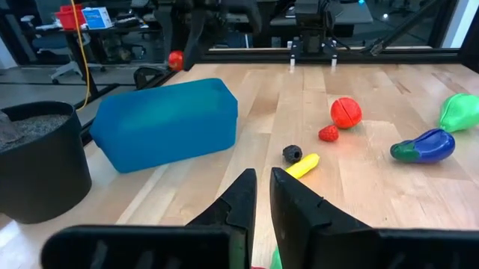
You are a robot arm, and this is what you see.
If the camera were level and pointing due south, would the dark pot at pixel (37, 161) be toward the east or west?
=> East
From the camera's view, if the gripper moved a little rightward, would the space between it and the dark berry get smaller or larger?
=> Smaller
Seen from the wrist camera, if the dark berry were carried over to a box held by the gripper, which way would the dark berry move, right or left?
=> Left
